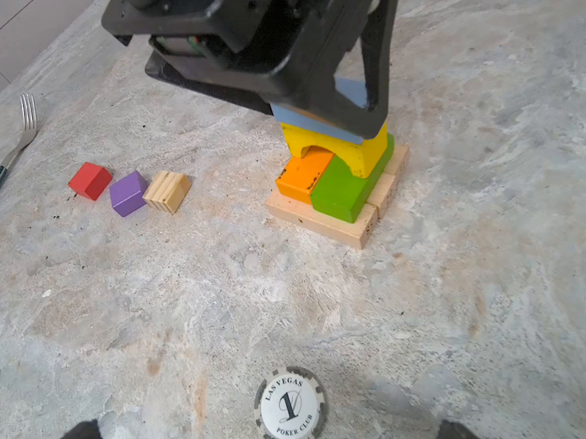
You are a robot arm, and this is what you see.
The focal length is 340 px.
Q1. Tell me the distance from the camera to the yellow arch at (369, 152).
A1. 8.2 inches

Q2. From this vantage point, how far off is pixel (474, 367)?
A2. 6.9 inches

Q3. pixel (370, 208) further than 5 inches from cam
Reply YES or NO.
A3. YES

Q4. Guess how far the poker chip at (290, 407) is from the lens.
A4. 7.1 inches

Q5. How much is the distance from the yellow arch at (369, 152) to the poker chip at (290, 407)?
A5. 5.6 inches

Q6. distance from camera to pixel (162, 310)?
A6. 9.4 inches

